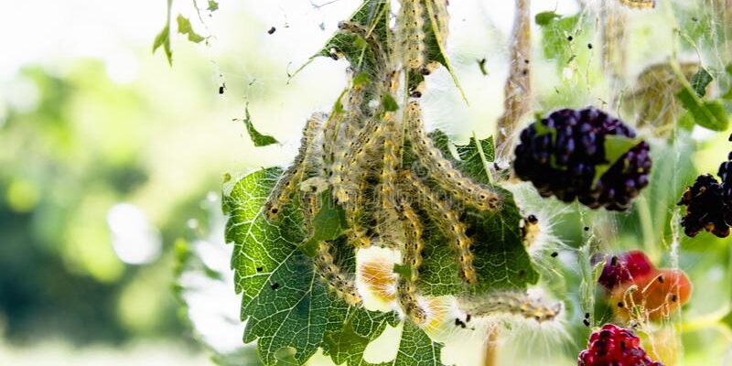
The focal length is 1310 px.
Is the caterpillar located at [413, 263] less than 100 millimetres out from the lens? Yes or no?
No.

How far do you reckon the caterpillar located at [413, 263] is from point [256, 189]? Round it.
4 centimetres.

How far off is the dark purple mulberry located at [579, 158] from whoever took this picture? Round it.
22 centimetres.

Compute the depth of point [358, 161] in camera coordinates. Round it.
25 centimetres.

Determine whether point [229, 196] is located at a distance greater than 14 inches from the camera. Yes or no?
No.

